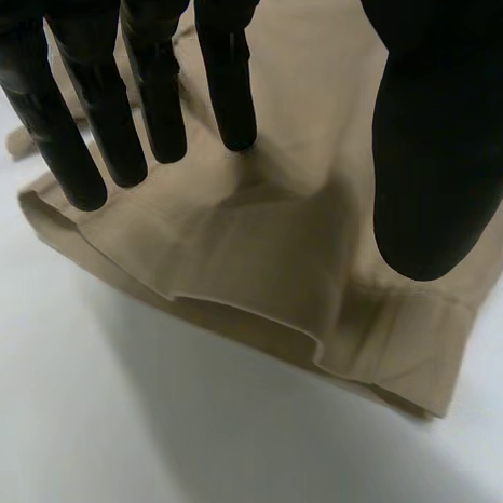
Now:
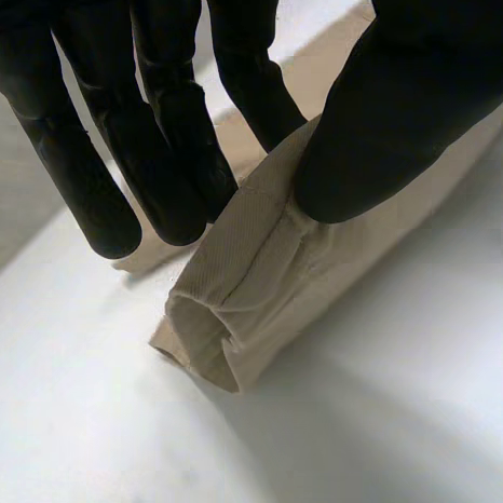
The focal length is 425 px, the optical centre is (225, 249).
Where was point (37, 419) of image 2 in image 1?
out of view
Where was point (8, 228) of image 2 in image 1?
out of view
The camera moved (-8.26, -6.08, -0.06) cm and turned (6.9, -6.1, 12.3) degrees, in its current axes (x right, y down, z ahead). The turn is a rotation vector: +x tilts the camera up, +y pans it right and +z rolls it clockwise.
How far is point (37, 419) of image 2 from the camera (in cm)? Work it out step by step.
Same point in image 1: out of view, so can't triangulate
Estimated depth ≈ 37.8 cm
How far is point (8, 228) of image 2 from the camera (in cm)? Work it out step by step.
Same point in image 1: out of view, so can't triangulate
Estimated depth ≈ 71.0 cm
